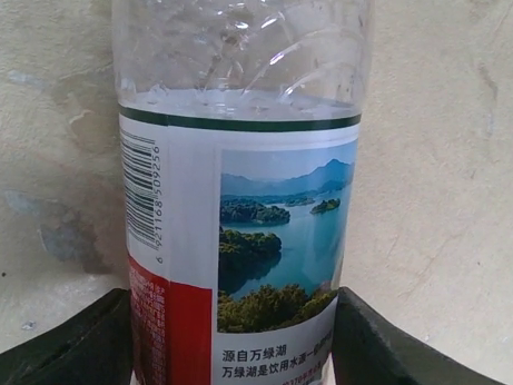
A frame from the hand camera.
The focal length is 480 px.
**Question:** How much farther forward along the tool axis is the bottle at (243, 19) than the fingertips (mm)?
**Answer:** 17

